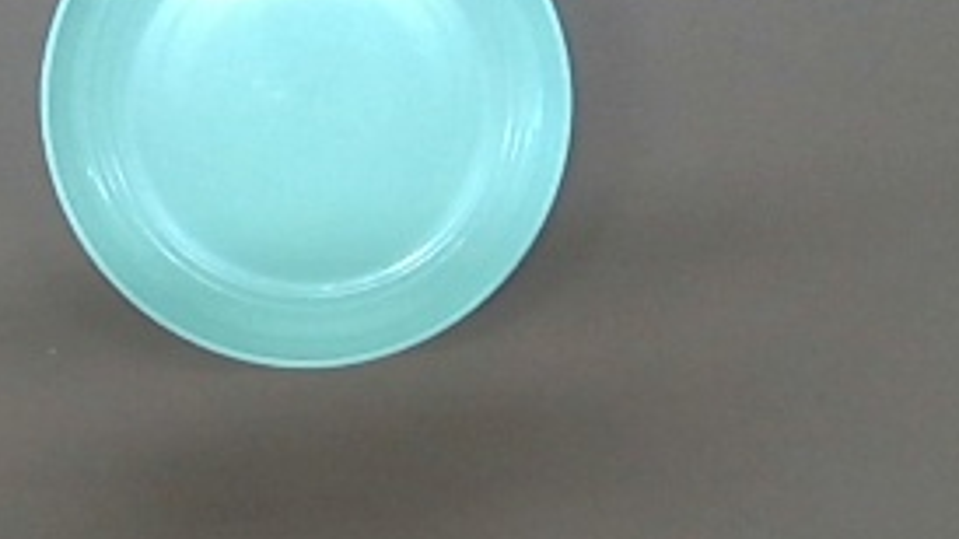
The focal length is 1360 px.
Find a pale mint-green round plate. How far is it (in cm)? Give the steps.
Position in the image: (302, 61)
Edge pixels: (43, 103), (568, 103)
Size in pixels = 568 - 43 = 525 px
Physical size ≈ 19.5 cm
Depth = focal length * physical size / size in pixels = 1360 * 19.5 / 525 = 50.5 cm
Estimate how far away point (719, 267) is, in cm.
53.8
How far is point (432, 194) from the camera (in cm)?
52.6
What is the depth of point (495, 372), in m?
0.55
